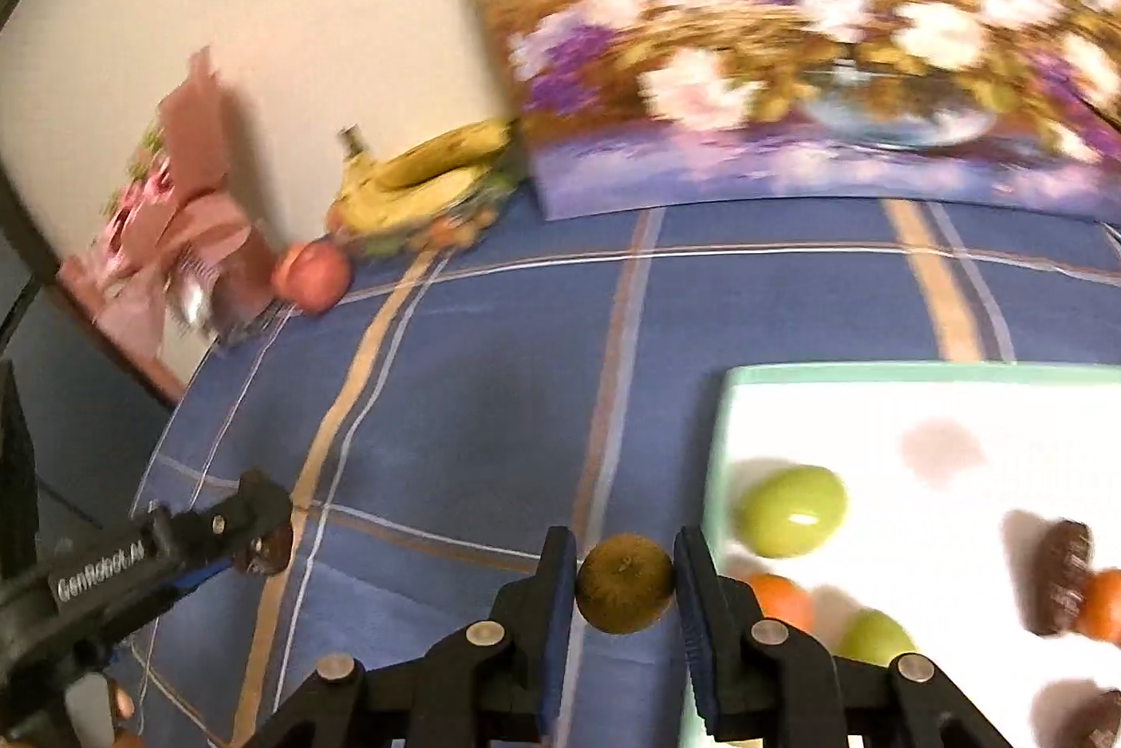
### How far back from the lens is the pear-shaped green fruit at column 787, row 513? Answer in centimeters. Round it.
19 centimeters.

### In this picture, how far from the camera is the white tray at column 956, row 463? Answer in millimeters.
204 millimeters.

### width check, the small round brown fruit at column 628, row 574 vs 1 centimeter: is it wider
Yep.

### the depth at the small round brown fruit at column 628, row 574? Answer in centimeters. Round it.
12 centimeters.

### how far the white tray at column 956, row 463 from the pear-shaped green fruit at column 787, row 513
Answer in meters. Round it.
0.11 meters.

